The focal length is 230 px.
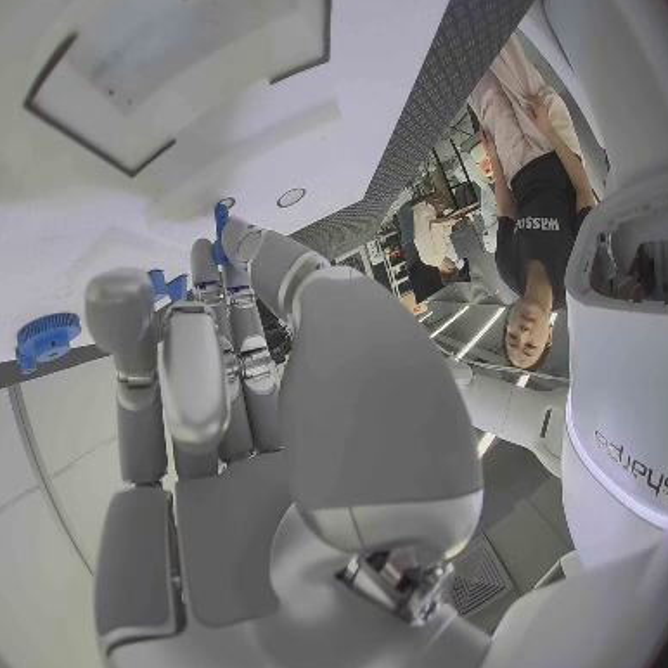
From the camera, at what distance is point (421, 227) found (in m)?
1.90

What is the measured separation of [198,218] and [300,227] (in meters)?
0.13

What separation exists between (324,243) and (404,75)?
0.963 ft

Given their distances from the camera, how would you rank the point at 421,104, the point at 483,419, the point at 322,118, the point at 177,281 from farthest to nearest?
the point at 483,419 > the point at 177,281 > the point at 421,104 > the point at 322,118

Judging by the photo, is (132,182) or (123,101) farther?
(132,182)

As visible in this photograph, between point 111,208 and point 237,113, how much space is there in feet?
0.22

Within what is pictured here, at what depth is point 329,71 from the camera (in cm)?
6.9

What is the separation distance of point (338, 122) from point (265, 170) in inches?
1.78

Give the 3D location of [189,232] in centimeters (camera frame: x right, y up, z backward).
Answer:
(-9.2, 5.2, -12.2)

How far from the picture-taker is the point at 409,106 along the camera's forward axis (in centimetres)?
12.0

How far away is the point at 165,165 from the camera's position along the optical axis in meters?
0.07

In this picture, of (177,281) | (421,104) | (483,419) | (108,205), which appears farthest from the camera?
(483,419)

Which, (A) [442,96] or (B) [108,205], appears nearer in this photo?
(B) [108,205]

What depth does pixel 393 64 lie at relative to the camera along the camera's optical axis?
0.255ft

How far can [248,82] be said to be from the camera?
1.73 inches

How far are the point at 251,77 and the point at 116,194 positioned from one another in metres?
0.07

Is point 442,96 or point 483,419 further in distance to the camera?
point 483,419

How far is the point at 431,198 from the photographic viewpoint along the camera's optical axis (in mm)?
1989

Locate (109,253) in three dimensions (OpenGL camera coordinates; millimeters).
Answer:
(-125, 35, -86)

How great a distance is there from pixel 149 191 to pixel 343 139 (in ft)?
0.36

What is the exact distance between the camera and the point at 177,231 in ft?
0.37

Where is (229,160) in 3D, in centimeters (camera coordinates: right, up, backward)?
(-4.6, 6.4, -8.6)

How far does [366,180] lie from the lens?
20.6cm
